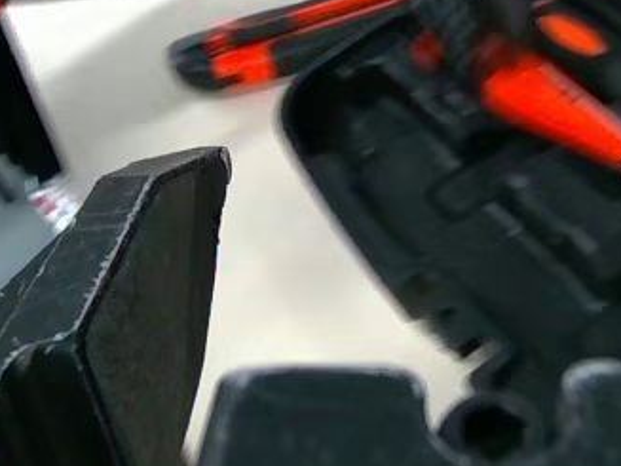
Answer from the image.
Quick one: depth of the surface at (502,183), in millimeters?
239mm.

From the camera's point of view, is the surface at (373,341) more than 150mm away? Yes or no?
Yes.

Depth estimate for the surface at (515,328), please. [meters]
0.213m.

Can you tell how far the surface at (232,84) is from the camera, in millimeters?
320mm.

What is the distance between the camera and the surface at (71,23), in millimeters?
382mm.

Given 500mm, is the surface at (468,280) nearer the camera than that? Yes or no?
Yes.

